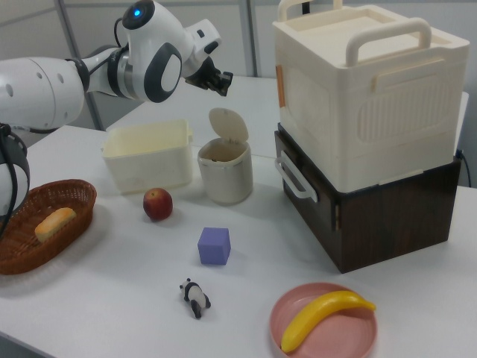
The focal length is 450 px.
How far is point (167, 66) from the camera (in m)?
0.841
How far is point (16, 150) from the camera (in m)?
0.578
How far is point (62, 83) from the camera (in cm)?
65.3
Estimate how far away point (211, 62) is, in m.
1.002
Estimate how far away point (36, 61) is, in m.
0.646
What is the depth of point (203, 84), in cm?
107.2
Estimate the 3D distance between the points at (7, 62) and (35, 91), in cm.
5.6
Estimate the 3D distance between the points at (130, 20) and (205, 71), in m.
0.214
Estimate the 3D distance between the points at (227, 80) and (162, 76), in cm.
23.3
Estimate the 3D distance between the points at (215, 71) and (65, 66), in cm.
41.0
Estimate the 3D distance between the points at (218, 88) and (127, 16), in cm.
31.1
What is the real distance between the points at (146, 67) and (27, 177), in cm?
33.0
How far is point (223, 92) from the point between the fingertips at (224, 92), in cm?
1.6
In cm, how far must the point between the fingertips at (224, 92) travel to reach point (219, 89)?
4.7
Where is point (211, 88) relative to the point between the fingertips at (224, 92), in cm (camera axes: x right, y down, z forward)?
-3.1, -0.1, -4.3
